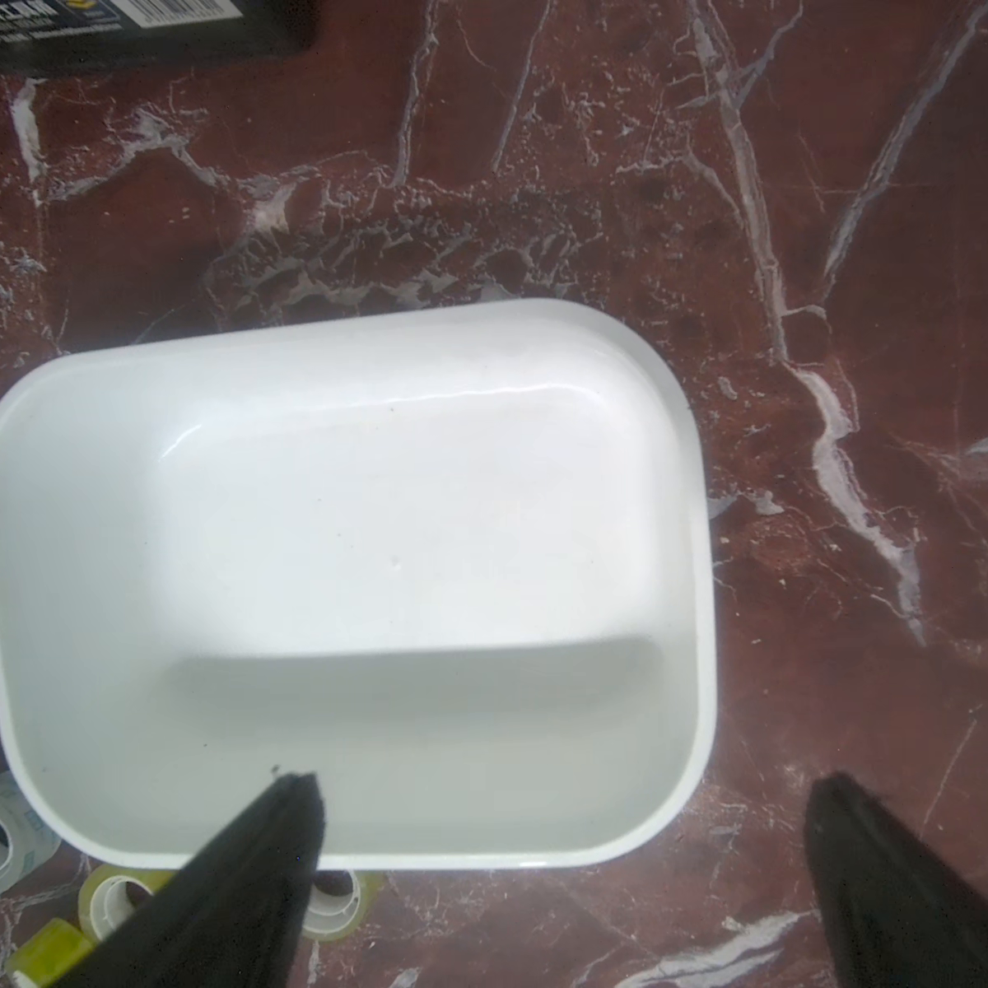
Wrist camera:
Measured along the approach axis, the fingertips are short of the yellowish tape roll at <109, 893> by 86 millimetres.
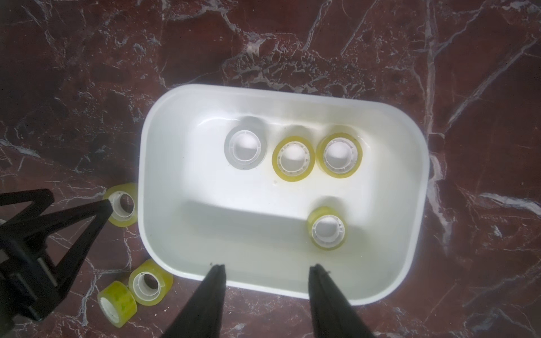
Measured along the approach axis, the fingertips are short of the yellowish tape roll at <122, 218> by 116 millimetres.
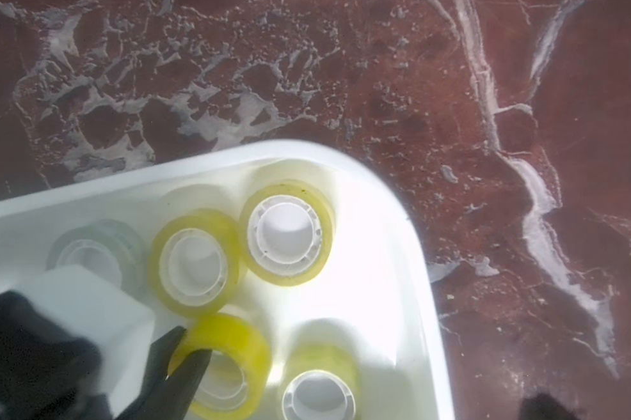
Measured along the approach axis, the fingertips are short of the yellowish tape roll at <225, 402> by 80 millimetres.
